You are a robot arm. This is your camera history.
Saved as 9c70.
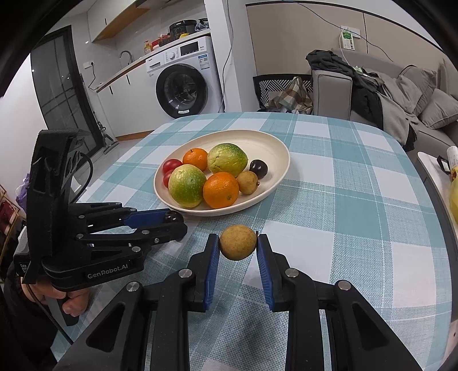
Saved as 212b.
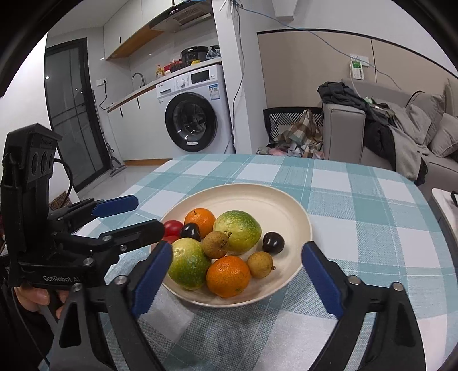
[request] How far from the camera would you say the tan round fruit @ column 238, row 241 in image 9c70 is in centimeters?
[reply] 12
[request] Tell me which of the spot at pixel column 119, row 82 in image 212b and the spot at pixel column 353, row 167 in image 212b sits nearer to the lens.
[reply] spot at pixel column 353, row 167 in image 212b
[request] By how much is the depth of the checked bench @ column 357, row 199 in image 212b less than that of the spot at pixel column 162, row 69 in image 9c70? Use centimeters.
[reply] 85
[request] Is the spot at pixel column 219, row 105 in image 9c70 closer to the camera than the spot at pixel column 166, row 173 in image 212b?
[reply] no
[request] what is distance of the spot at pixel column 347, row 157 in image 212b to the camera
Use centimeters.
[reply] 90
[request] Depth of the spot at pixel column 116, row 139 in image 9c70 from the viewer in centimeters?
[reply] 223
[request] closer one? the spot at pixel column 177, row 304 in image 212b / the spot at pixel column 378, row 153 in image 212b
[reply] spot at pixel column 177, row 304 in image 212b
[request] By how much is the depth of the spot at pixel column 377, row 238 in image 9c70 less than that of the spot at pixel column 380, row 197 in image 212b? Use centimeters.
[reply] 10
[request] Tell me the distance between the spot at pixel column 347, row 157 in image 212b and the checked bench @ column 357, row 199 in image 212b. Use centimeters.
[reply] 82
